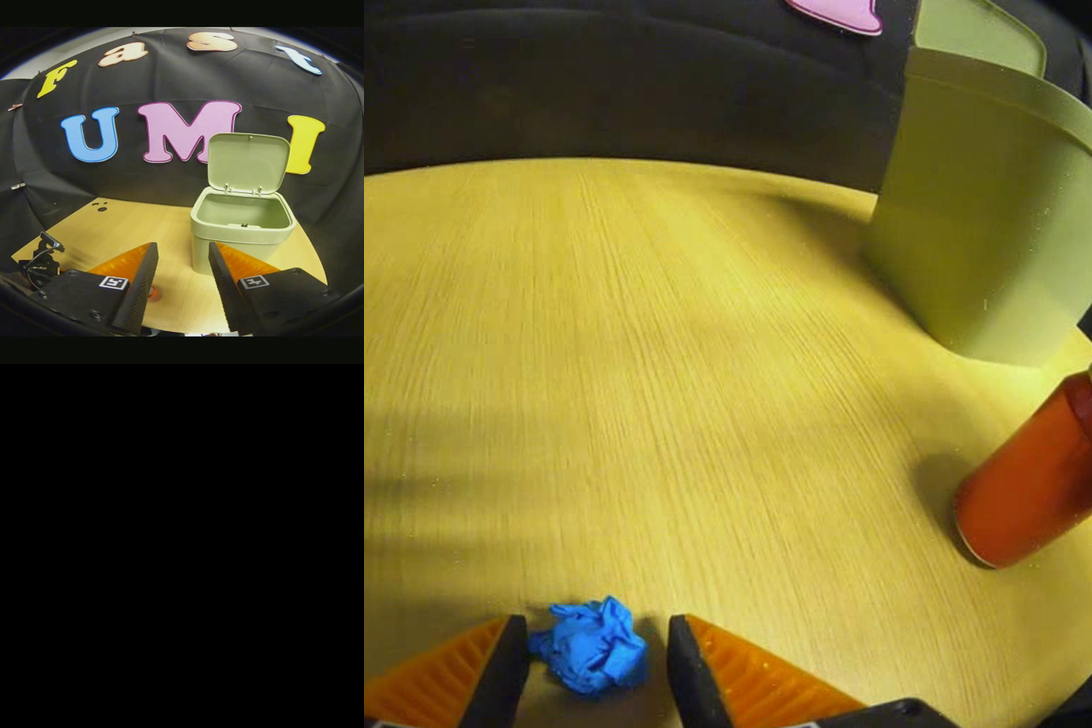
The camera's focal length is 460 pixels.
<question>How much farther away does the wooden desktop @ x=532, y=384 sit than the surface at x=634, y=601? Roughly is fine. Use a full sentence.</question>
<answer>Behind the surface at x=634, y=601, at a greater camera distance, sits the wooden desktop @ x=532, y=384, by 67 mm.</answer>
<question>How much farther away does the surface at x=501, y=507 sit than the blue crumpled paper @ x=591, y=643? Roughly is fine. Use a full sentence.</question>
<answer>Behind the blue crumpled paper @ x=591, y=643, at a greater camera distance, sits the surface at x=501, y=507, by 50 mm.</answer>
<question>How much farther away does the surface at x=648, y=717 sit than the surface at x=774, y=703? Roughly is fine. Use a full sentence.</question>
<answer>Behind the surface at x=774, y=703, at a greater camera distance, sits the surface at x=648, y=717, by 24 mm.</answer>
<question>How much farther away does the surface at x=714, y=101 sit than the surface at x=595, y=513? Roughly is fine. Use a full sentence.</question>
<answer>Behind the surface at x=595, y=513, at a greater camera distance, sits the surface at x=714, y=101, by 327 mm.</answer>
